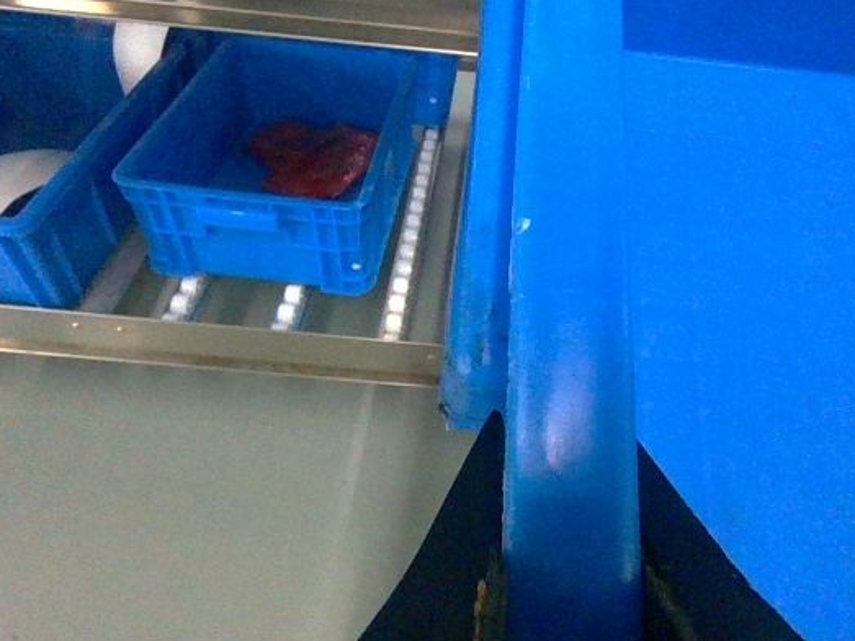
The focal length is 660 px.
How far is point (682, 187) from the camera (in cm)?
29.2
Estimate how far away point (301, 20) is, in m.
0.489
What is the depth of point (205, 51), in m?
1.025
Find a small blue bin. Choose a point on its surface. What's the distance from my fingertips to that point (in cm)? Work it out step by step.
Where the fingertips would meet: at (557, 433), depth ≈ 10.0 cm
Small blue bin: at (216, 108), depth ≈ 99.2 cm
Forward = object depth − fingertip depth = 99.2 − 10.0 = 89.2 cm
Right of the fingertips ≈ -43.8 cm
Down from the fingertips ≈ -29.0 cm
Distance = √(forward² + right² + down²) = √(89.2² + (-43.8)² + (-29.0)²) = 103.5 cm
